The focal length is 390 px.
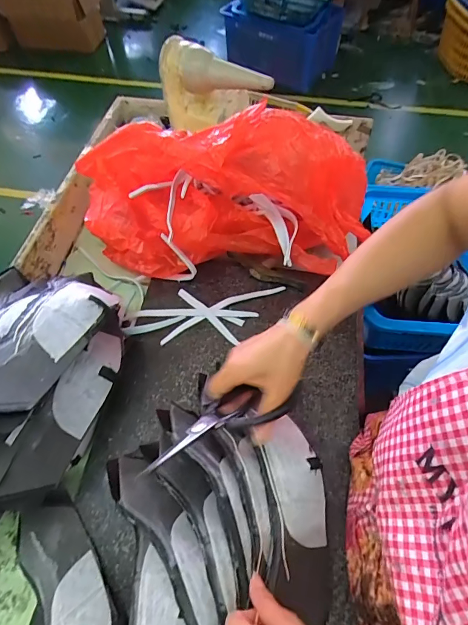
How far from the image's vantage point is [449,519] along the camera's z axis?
0.23 meters

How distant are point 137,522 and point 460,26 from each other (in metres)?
2.79

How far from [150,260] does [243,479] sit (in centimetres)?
35.7

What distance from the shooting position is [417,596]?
247mm

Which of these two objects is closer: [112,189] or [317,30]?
[112,189]

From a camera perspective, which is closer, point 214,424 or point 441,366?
point 441,366

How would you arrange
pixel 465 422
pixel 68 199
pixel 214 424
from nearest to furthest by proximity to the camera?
pixel 465 422 → pixel 214 424 → pixel 68 199

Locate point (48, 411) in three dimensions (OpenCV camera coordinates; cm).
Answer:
(-21.0, 11.2, 43.8)

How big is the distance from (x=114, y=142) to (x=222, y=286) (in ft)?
0.88

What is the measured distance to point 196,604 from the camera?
0.37 m

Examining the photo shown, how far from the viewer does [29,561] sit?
1.400 feet

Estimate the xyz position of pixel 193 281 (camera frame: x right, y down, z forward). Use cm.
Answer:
(-6.5, -5.1, 62.7)

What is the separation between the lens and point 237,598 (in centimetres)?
36.7

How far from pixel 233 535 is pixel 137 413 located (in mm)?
205

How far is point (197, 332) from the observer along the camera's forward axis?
1.907 ft

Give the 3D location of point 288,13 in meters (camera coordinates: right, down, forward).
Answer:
(0.307, -1.694, 2.187)

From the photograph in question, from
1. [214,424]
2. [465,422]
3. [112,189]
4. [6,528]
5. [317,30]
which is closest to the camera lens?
[465,422]

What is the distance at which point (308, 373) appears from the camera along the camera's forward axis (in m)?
0.54

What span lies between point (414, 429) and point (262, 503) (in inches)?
7.98

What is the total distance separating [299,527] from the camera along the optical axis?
1.326ft

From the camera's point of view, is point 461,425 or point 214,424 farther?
point 214,424

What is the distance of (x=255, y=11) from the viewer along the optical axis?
2.14 meters

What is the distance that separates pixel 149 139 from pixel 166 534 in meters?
0.50
